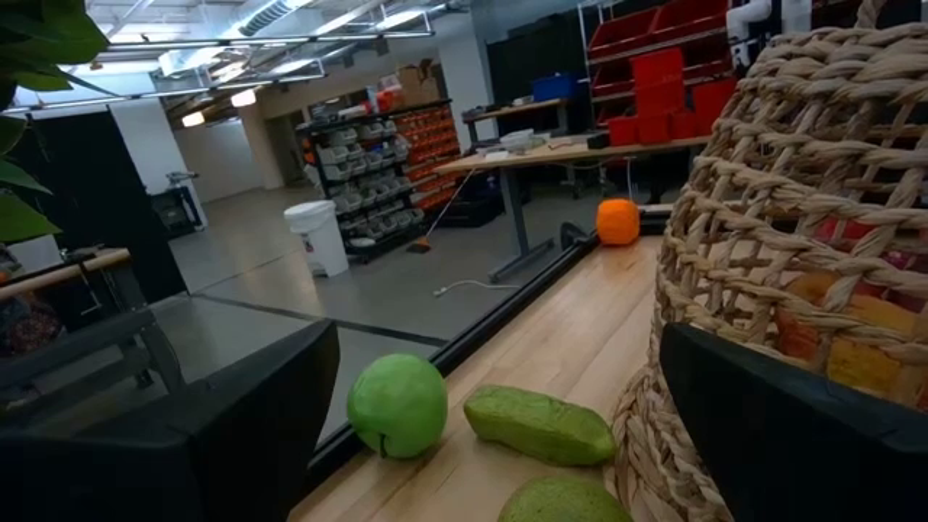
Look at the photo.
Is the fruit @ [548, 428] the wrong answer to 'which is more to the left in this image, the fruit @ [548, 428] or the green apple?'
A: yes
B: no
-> A
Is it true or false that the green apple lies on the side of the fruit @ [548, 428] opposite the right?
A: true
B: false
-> A
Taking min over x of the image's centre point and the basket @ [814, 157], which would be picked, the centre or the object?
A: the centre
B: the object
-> A
